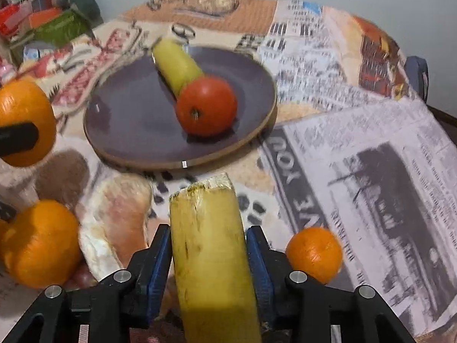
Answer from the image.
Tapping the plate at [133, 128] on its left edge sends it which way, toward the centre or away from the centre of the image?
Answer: toward the centre
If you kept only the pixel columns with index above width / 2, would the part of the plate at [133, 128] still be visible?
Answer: no
